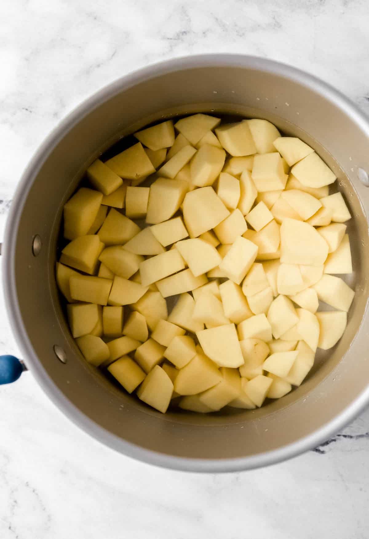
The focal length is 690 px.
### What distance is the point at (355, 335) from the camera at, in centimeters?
Close to 41.9 cm.

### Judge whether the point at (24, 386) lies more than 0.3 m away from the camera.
Yes

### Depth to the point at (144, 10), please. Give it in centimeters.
Estimated at 41.3 cm.

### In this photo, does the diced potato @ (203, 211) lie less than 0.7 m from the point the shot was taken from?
Yes

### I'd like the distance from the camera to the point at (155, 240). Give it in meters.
0.419 m.

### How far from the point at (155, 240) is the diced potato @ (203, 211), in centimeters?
Estimated: 3.5 cm.

